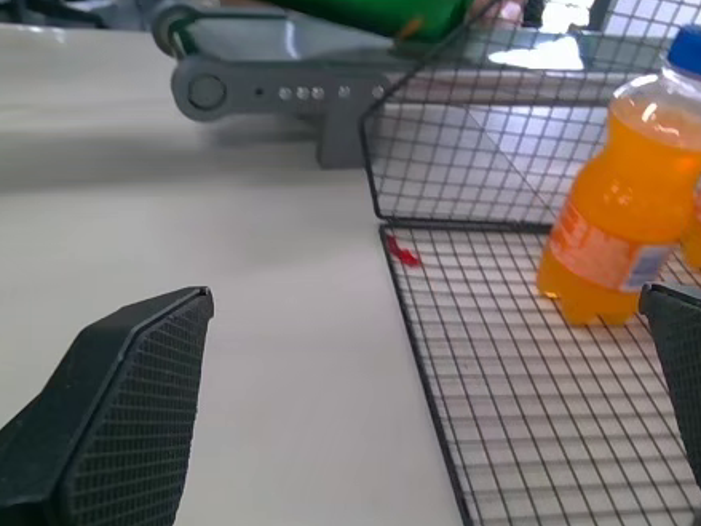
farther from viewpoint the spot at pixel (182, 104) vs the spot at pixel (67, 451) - The spot at pixel (182, 104).
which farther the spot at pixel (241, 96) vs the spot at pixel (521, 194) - The spot at pixel (521, 194).
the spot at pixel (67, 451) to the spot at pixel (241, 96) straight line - 35.3 centimetres.
